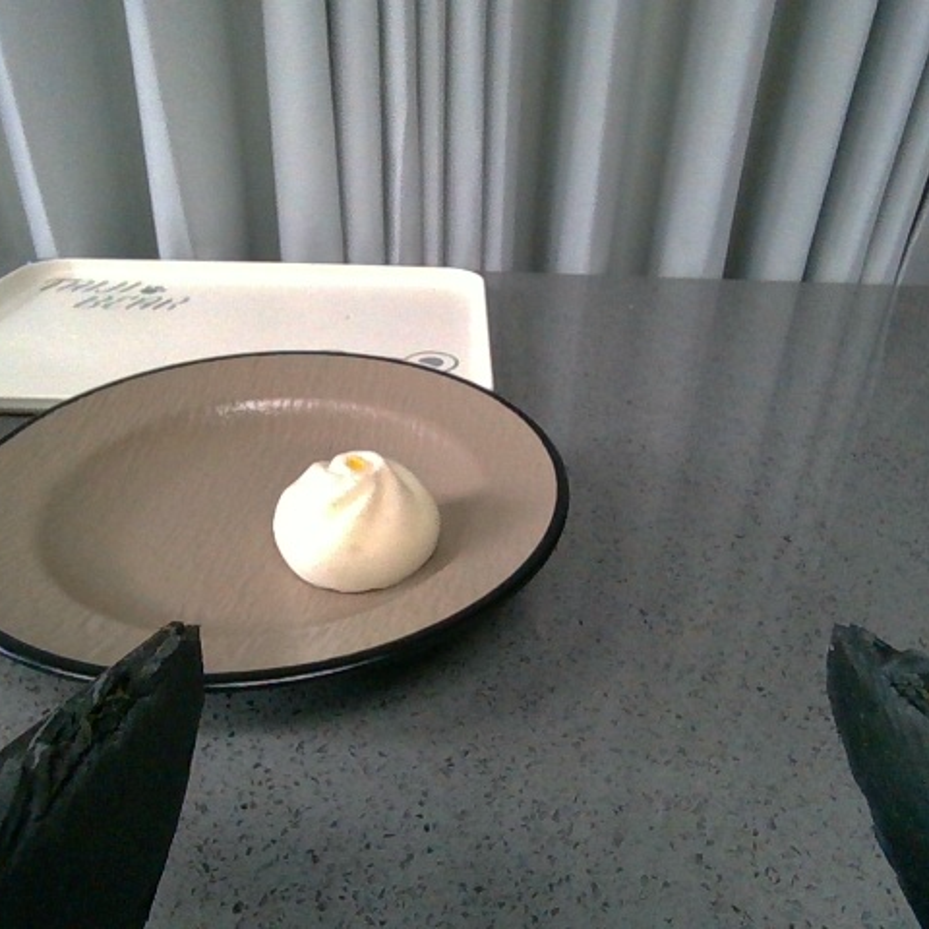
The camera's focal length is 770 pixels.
> The tan-brown plate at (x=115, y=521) is to the right of the end effector, true?
no
> What distance is the tan-brown plate from the camera at?
299 mm
